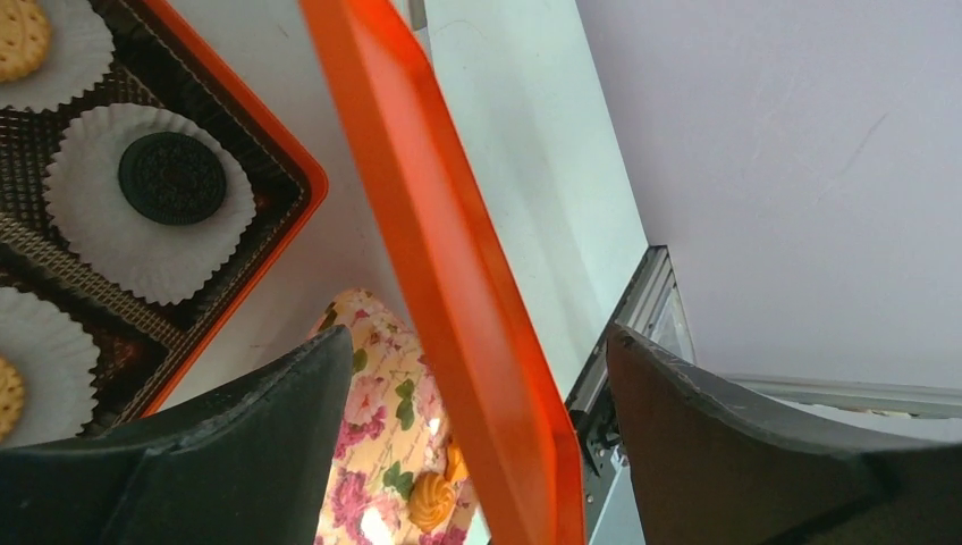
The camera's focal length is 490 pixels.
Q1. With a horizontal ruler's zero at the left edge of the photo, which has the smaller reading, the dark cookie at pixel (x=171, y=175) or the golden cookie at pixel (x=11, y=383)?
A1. the golden cookie

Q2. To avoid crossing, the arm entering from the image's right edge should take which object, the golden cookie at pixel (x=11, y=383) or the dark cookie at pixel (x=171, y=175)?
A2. the dark cookie

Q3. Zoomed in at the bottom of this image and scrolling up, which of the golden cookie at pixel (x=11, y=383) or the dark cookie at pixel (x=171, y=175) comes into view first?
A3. the golden cookie

